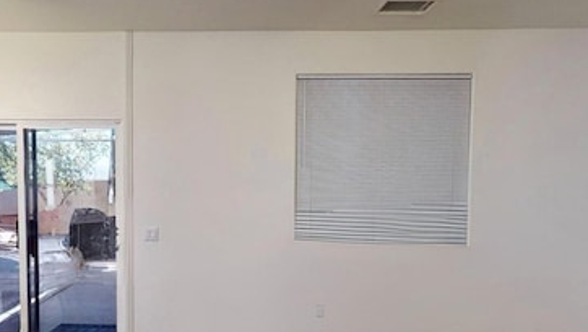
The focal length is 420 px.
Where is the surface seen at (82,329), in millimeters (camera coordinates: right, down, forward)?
(-1950, 1501, 3458)

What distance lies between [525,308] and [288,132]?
8.44 ft

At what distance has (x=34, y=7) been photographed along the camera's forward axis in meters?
2.98

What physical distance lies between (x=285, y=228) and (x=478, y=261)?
1704mm

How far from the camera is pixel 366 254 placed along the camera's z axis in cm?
386

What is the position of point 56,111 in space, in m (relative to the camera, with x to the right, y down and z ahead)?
(-2.11, -0.49, 3.45)

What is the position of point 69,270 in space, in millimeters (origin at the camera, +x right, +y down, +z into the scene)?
(-2079, 963, 3496)

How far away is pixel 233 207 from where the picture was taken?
12.1ft

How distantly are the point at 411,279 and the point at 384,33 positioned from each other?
216 cm

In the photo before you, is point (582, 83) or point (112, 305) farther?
point (582, 83)

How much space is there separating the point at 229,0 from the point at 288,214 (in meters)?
1.79

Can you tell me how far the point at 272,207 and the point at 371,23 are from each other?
5.69ft

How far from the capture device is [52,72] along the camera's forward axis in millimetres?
3466

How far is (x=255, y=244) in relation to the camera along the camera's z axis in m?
3.71

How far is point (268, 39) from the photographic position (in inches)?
151

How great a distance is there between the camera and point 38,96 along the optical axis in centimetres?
344

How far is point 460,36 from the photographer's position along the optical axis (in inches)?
160

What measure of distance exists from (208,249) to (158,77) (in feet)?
5.24

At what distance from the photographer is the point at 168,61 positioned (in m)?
3.67
